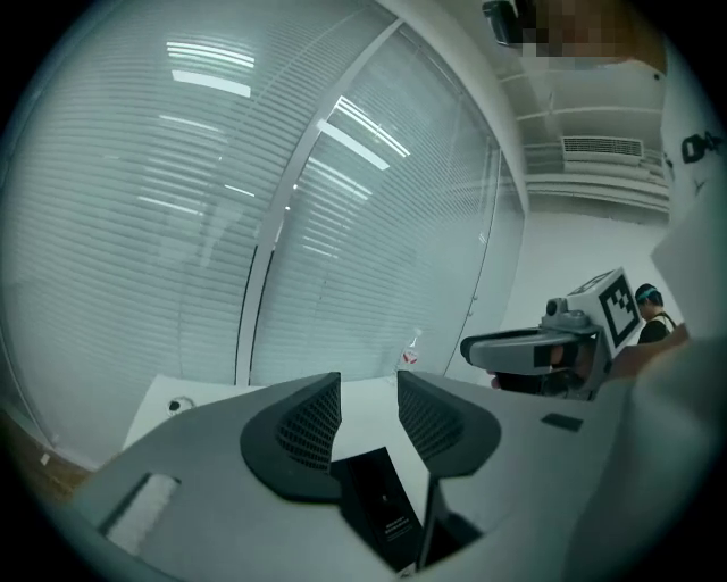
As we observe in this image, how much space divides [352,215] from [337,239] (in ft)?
0.27

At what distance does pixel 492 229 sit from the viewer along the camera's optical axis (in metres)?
0.94

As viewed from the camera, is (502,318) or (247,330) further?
(502,318)

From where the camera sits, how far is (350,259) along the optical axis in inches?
19.42

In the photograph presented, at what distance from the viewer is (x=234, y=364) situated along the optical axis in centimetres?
35.4

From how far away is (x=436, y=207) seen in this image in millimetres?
636

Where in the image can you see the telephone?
(381, 513)

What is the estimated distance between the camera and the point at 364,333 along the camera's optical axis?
22.79 inches

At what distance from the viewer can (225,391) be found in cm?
31.5

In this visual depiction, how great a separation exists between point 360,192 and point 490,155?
112.3cm

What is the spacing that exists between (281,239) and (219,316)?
23.3cm

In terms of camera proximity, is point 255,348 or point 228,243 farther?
point 255,348

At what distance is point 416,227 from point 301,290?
456mm

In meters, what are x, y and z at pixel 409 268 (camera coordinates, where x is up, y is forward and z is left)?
(0.080, 0.623, -0.166)

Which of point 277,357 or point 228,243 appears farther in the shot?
point 277,357

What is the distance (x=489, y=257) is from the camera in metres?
0.98

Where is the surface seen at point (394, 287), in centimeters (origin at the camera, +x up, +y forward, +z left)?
(1.1, 60.5, -10.7)

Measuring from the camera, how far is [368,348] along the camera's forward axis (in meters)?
0.61
